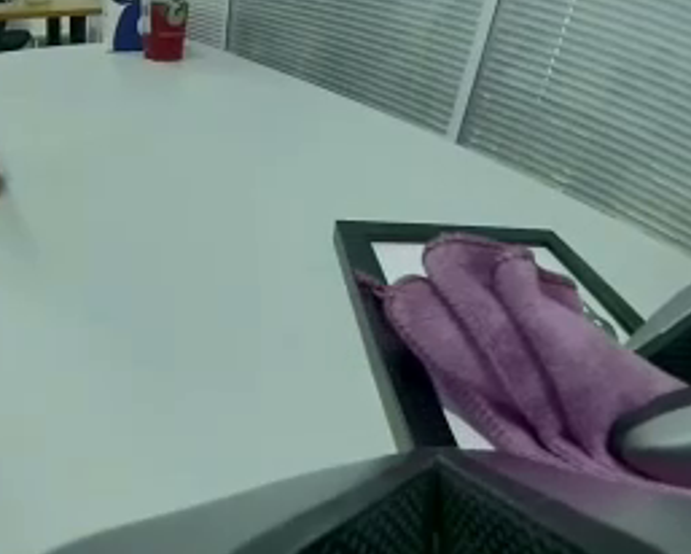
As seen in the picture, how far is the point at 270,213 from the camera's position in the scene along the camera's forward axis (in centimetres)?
24.8

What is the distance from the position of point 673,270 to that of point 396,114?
929mm

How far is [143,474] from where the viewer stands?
11.5 cm

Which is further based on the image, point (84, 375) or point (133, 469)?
point (84, 375)

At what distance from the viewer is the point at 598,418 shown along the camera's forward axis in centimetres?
9.9

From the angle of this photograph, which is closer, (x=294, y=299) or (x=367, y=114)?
(x=294, y=299)

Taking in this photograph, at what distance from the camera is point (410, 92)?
100.8 centimetres

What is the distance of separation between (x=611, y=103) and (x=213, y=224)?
2.690 feet

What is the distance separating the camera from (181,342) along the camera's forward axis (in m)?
0.159

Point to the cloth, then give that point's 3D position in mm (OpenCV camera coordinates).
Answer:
(514, 348), at (49, 22, 111)

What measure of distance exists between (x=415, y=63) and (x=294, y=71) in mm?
516

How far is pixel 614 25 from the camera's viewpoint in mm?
602

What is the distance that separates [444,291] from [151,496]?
0.346 feet

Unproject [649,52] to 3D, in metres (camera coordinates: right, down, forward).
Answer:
(0.575, -0.440, 0.575)

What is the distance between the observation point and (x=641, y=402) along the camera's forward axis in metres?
0.096

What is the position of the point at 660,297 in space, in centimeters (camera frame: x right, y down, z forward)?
(21.7, 1.8, 23.0)

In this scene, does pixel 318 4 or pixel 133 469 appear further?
pixel 318 4

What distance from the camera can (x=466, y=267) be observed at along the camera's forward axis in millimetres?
119
